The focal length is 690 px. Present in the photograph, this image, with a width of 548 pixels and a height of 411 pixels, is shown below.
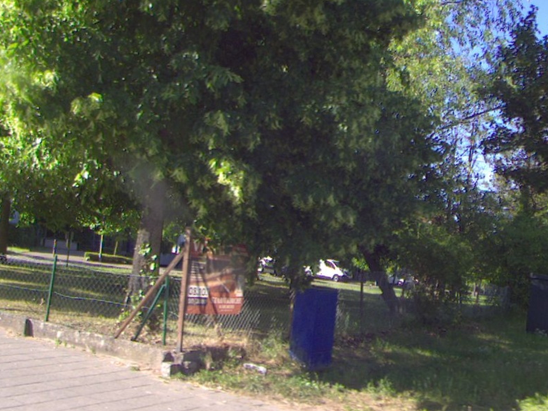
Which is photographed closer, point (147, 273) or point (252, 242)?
point (252, 242)

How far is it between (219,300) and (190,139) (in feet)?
5.95

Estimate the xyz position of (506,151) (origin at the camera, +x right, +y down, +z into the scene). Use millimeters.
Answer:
(3603, -790, 10611)

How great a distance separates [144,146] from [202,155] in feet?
2.04

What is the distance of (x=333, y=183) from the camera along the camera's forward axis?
8.53 m

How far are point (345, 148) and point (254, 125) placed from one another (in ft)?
3.94

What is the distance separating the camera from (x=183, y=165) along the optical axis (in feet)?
23.6

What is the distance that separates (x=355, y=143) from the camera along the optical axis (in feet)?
24.7

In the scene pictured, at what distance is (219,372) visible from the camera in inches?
299

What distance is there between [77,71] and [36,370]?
301 centimetres

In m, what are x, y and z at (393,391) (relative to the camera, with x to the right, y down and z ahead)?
(1.36, 2.03, 7.60)

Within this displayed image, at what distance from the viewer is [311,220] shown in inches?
316

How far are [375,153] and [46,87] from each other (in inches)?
157

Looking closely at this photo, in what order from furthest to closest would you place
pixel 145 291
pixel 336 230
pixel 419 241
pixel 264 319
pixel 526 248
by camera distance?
pixel 526 248, pixel 419 241, pixel 264 319, pixel 145 291, pixel 336 230

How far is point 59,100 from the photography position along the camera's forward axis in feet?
23.6

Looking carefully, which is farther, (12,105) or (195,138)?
(195,138)

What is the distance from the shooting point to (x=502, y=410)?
7460 millimetres

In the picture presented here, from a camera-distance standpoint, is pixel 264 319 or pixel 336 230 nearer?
pixel 336 230

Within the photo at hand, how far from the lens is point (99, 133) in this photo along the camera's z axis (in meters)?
7.45

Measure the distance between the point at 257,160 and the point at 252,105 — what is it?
0.65m

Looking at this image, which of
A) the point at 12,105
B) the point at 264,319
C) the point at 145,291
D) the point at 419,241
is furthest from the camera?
the point at 419,241

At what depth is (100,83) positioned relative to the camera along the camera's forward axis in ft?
24.9

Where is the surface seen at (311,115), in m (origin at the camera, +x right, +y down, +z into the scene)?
(0.43, -0.96, 7.84)
